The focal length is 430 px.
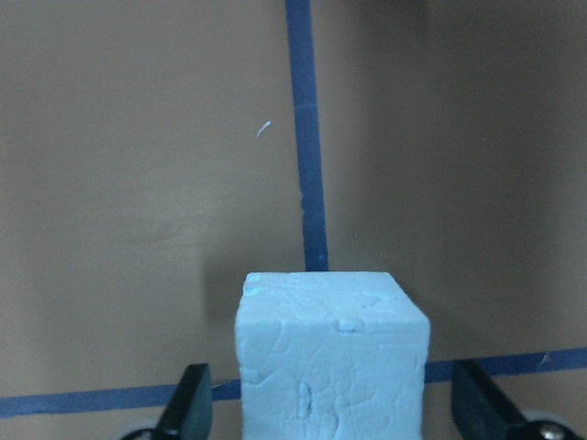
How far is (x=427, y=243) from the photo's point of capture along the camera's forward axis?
0.184m

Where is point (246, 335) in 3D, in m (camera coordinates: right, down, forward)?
(-0.015, 0.034, 0.127)

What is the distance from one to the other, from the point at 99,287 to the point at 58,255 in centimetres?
2.2

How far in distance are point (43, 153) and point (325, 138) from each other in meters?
0.116

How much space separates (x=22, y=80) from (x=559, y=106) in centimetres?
22.0

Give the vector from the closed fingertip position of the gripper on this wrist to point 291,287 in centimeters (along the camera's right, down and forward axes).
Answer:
(-1.4, -3.3, 0.0)

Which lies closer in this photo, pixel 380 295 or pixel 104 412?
pixel 380 295

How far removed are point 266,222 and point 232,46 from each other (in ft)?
0.238

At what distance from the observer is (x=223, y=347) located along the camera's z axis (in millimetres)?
189

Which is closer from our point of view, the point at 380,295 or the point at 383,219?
the point at 380,295

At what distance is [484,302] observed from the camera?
0.189m

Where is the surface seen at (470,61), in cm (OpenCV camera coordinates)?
(7.1, -6.5, 17.3)

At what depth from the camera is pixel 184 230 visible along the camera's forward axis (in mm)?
181

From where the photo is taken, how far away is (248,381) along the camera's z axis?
5.03 inches

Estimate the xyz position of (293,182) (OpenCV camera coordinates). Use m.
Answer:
(-0.001, -0.016, 0.179)

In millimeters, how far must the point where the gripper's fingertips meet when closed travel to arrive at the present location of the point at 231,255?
63

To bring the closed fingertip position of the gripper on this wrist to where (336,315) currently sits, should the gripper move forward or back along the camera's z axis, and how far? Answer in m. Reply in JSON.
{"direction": "back", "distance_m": 0.030}

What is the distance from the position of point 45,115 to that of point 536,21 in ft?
0.666

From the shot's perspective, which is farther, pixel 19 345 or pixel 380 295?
pixel 19 345

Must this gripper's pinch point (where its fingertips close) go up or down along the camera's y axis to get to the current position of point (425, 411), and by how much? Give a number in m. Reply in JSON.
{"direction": "down", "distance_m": 0.030}

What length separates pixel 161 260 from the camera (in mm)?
183

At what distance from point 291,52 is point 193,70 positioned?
0.040m

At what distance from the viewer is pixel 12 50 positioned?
0.169m

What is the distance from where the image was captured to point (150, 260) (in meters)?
0.182

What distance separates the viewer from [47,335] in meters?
0.186
